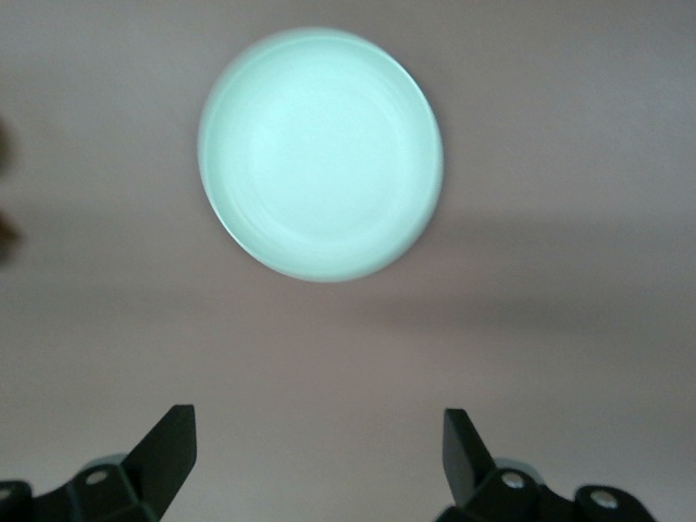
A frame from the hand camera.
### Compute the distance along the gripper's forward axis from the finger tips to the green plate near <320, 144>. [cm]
27.0 cm.

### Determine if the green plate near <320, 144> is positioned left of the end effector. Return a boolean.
True

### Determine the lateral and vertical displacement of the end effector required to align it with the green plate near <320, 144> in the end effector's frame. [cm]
1.7 cm left; 14.6 cm up.

